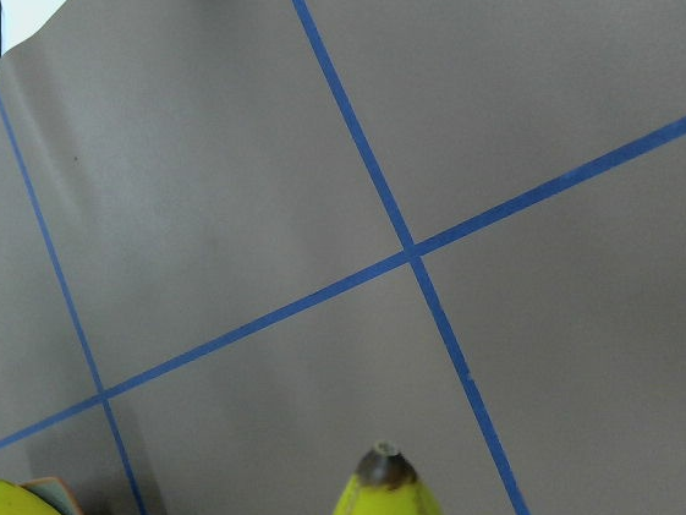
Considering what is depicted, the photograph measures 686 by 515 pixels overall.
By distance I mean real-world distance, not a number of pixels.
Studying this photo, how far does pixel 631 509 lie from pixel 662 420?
0.217ft

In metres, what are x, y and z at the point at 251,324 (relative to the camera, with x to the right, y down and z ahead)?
(-0.084, 0.062, 0.516)

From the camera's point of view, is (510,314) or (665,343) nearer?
(665,343)

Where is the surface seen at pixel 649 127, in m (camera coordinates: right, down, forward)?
(0.194, -0.082, 0.358)

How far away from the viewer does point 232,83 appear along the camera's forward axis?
504 mm

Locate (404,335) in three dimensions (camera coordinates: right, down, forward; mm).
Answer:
(48, 62, 446)

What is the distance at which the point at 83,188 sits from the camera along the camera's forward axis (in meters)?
0.605

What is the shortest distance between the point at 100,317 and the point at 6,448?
0.264 m

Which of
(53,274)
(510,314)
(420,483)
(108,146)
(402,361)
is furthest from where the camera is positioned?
(53,274)

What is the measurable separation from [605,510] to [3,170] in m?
0.706

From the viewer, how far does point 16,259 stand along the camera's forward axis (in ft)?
2.195

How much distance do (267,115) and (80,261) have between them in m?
0.287

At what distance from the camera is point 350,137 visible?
455 millimetres

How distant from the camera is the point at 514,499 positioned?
415mm

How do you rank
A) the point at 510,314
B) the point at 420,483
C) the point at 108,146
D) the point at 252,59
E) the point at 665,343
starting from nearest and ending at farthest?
the point at 420,483, the point at 665,343, the point at 510,314, the point at 252,59, the point at 108,146

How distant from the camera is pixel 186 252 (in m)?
0.545

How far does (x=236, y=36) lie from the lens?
49.8cm

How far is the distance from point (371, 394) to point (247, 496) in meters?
0.175

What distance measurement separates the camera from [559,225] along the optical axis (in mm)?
388

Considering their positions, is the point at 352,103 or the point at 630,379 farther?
the point at 352,103

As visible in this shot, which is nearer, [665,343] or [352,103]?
[665,343]

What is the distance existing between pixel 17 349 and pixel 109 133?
0.304 meters

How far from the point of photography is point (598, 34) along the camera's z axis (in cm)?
36.8
